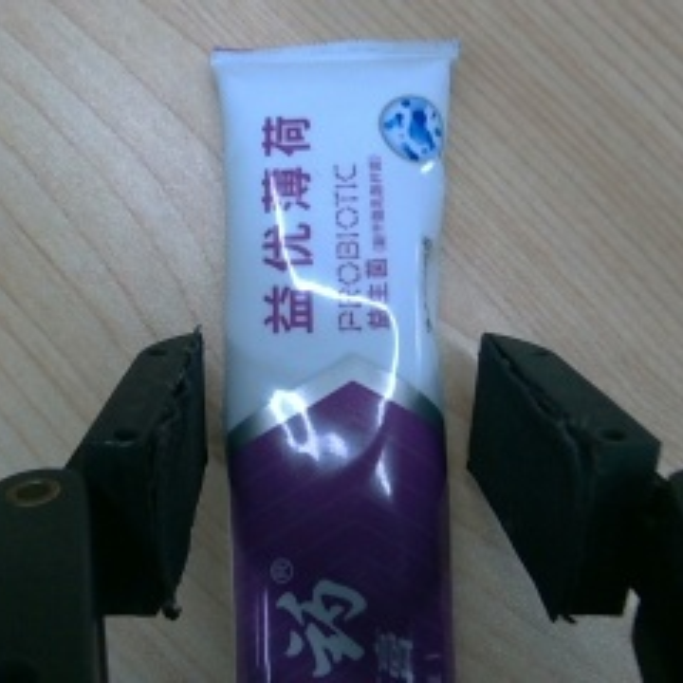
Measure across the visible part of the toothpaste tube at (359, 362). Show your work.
True size ≈ 3.3 cm
Edges: (229, 362), (436, 362)
Size in the image = 436 - 229 = 207 px
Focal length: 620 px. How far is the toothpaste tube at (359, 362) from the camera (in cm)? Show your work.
Distance from the camera = focal length · true size / size in the image = 620 · 3.3 / 207 = 9.9 cm
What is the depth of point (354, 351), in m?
0.10
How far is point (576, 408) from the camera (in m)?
0.07
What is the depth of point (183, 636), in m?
0.11
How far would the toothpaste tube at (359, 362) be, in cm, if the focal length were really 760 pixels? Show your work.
Distance from the camera = focal length · true size / size in the image = 760 · 3.3 / 207 = 12.1 cm
